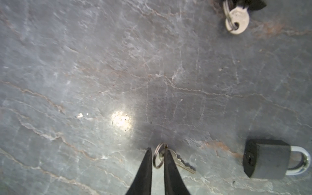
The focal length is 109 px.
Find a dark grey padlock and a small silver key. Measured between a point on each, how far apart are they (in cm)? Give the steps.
Dark grey padlock: at (266, 158), depth ≈ 9.1 cm
Small silver key: at (184, 166), depth ≈ 10.6 cm
Difference across the image ≈ 6.6 cm
Depth difference = 10.6 - 9.1 = 1.5 cm
Distance = √(difference across the image² + depth difference²) = √(6.6² + 1.5²) = 6.8 cm
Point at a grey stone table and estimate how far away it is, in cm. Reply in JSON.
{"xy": [84, 76], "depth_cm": 9.4}
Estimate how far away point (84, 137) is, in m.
0.104
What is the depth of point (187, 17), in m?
0.086
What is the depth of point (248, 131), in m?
0.100
